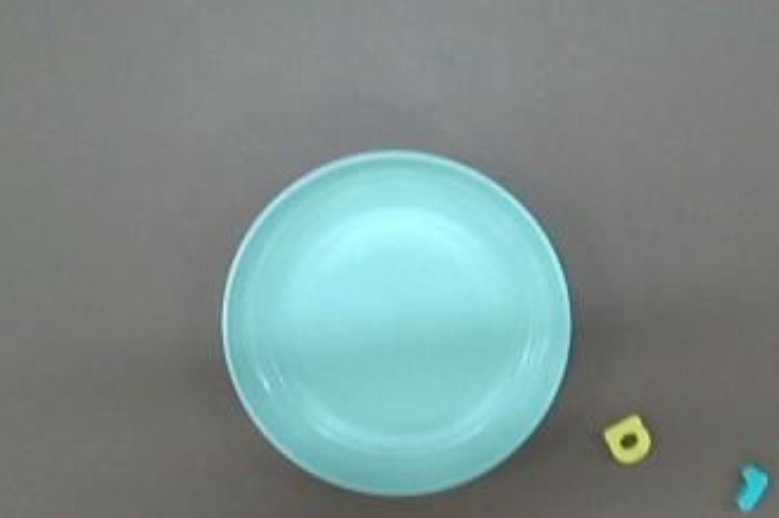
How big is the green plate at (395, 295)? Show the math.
Actual size ~ 19.6 cm
Edge pixels: (224, 324), (568, 324)
Apparent size = 568 - 224 = 344 px
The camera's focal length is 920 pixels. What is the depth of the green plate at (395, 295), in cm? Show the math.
Distance = focal length * actual size / apparent size = 920 * 19.6 / 344 = 52.4 cm
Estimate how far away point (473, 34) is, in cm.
52.7
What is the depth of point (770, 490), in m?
0.565
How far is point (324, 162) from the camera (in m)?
0.536
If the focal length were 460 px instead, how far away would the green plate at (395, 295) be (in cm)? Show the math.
Distance = focal length * actual size / apparent size = 460 * 19.6 / 344 = 26.2 cm
